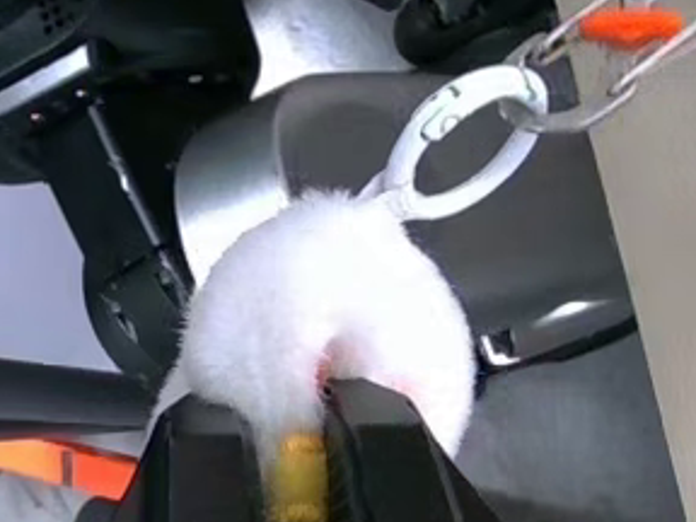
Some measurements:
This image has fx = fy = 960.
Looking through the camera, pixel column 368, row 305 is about 9.8 centimeters away.
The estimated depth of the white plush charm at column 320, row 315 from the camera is 9.4 centimeters.
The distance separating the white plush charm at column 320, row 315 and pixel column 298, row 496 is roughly 1.9 centimeters.
